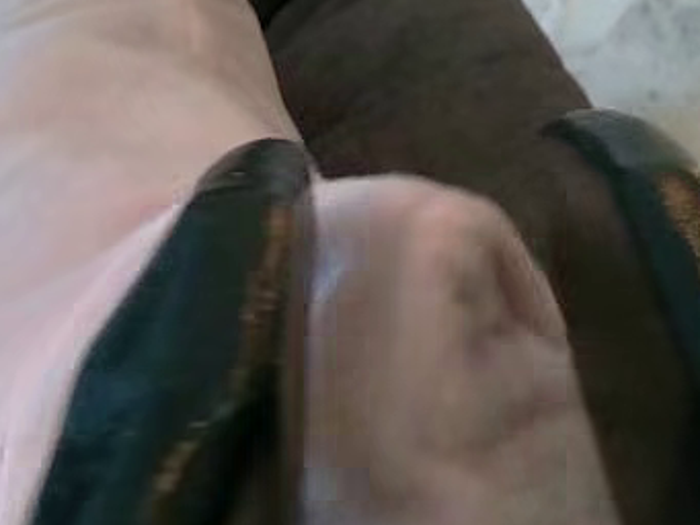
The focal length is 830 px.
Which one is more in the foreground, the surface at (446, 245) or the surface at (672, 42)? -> the surface at (446, 245)
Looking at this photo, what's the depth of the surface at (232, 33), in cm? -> 31.8 centimetres
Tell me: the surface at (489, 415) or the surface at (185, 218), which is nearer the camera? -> the surface at (185, 218)
